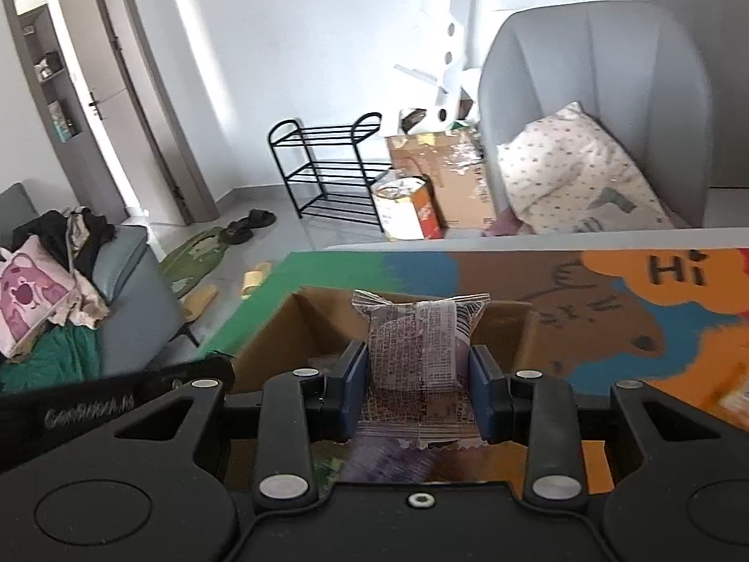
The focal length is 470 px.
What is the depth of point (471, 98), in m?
1.788
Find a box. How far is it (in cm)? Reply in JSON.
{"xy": [451, 157], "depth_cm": 173.5}
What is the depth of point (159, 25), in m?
2.225
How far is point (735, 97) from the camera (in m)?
1.439
